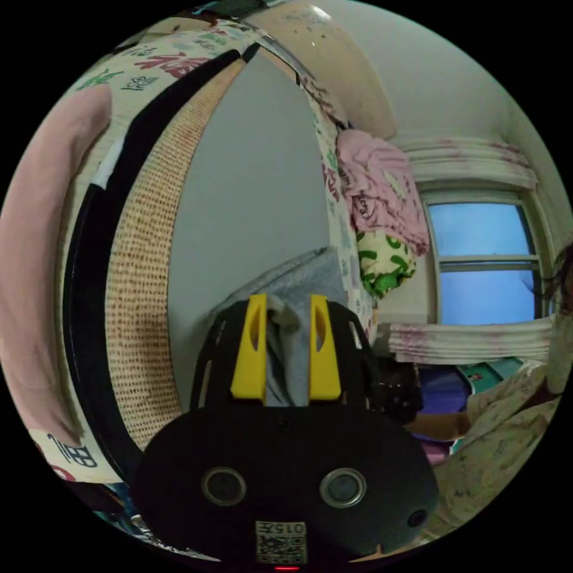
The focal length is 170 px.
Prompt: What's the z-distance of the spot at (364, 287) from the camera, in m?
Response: 1.250 meters.

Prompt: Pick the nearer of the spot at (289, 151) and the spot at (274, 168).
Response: The spot at (274, 168).

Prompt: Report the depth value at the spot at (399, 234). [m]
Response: 1.096 meters.

